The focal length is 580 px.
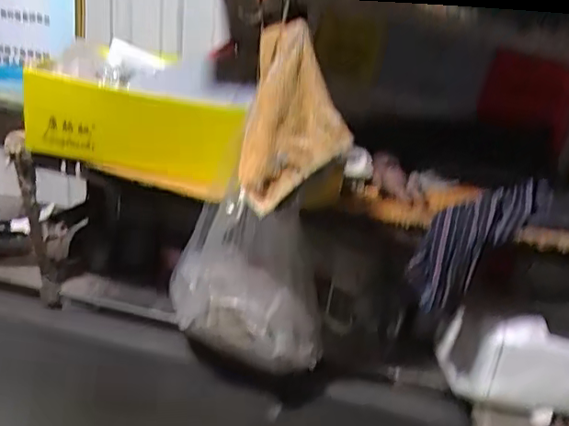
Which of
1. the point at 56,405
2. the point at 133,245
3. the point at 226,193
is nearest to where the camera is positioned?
the point at 226,193

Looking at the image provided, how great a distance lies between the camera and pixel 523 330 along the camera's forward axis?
83.9cm

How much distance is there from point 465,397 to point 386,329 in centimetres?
16.3

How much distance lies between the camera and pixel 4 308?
38.24 inches

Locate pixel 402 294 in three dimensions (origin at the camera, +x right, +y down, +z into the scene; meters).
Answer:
(0.189, 0.131, 0.935)

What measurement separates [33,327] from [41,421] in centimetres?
15.6

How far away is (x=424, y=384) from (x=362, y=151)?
392 mm

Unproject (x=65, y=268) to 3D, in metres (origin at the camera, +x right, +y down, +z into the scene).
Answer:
(-0.389, 0.099, 1.035)

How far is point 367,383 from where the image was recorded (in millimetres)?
916

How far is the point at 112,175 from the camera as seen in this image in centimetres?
86.8

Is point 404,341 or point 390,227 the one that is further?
point 404,341

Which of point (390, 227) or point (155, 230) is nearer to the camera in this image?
point (390, 227)

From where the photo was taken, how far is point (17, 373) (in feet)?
2.910

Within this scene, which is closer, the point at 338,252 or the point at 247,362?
the point at 247,362

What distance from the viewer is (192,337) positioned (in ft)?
2.882

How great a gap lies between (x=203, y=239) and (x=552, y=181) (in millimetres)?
580

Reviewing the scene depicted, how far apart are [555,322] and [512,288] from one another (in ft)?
0.381

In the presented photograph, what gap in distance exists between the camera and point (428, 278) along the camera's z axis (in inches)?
31.24

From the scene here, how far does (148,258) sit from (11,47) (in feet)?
1.519

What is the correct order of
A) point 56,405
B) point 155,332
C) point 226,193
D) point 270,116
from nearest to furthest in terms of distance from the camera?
1. point 270,116
2. point 226,193
3. point 56,405
4. point 155,332

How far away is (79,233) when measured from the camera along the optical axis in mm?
1137

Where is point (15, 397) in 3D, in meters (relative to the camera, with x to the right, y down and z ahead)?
(-0.391, 0.269, 0.844)

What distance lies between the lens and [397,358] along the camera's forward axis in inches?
39.41
